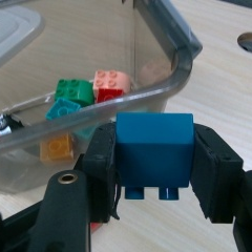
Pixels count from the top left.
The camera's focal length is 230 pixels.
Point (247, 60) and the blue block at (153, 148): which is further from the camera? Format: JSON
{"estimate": "point (247, 60)"}
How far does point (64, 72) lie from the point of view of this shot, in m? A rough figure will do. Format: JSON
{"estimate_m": 0.32}
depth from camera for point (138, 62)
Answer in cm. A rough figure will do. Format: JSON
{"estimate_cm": 28}
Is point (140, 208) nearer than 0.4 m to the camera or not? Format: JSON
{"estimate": true}
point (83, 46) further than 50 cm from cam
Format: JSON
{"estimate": false}
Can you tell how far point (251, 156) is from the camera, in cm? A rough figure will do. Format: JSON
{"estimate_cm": 26}
